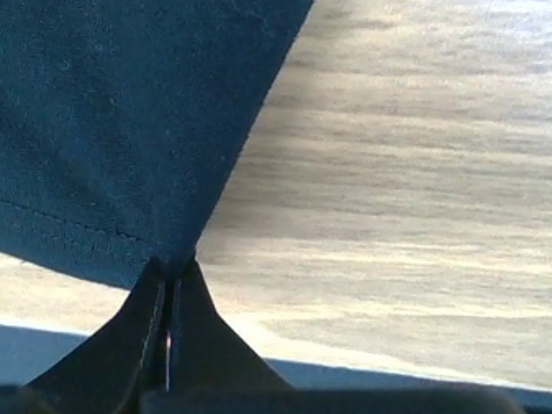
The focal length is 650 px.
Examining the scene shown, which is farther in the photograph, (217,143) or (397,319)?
(397,319)

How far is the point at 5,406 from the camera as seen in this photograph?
35 mm

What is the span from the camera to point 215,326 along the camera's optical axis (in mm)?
104

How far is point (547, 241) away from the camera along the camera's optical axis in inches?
6.02

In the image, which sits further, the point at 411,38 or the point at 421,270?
the point at 421,270

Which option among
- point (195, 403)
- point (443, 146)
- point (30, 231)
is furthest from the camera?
point (30, 231)

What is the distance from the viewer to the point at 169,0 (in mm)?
102

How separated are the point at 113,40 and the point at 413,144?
64 millimetres

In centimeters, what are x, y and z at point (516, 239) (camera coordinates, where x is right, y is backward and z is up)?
(5.4, -15.3, -0.7)

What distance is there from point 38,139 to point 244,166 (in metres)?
0.044

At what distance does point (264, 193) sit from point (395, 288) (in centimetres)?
4.5

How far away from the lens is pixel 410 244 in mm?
156

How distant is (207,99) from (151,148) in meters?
0.016

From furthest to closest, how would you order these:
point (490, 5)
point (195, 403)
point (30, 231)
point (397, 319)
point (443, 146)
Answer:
point (397, 319), point (30, 231), point (443, 146), point (490, 5), point (195, 403)

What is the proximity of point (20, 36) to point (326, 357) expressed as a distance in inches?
4.97

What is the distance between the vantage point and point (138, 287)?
127mm

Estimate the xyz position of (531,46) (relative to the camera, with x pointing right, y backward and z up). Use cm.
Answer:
(4.5, -11.9, 2.8)

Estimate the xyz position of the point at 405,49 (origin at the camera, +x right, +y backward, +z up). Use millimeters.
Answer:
(23, -120, 29)

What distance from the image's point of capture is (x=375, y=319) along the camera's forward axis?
17.8cm

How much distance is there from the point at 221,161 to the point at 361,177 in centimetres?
3.2

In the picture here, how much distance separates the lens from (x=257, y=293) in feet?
0.567

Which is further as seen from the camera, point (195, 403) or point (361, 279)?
point (361, 279)

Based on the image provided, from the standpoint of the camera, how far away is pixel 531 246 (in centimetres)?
15.5
